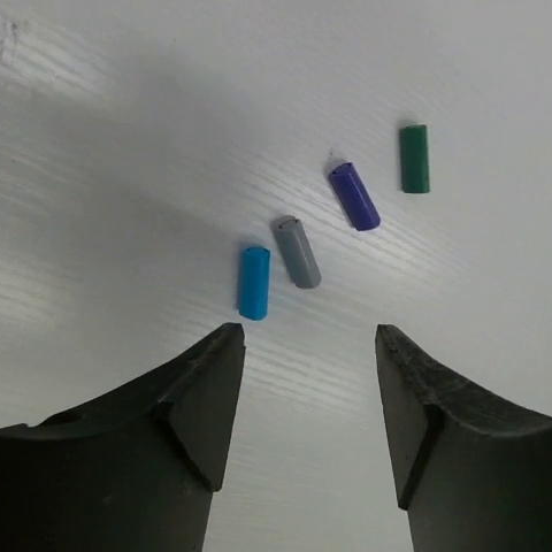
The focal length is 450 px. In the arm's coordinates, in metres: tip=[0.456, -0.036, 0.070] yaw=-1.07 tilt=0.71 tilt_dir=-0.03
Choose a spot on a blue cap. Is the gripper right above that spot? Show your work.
Blue cap: pixel (255, 258)
Where the gripper would land: (265, 289)
Offset right in the picture ≈ -0.003 m
Offset up in the picture ≈ 0.014 m
Picture right, in the arm's axes = (cos(yaw), sin(yaw)) = (cos(-1.07), sin(-1.07)) = (0.480, -0.877)
Picture up, in the arm's axes = (-sin(yaw), cos(yaw)) = (0.877, 0.480)
Move = offset right · picture right + offset up · picture up = -0.003 · (0.480, -0.877) + 0.014 · (0.877, 0.480) = (0.011, 0.009) m
Goal = tip + move = (0.456, -0.036) + (0.011, 0.009) = (0.467, -0.027) m
Distance to move = √(0.011² + 0.009²) = 0.014 m
Lined up (within 0.02 m)? 0.014 < 0.02, so yes
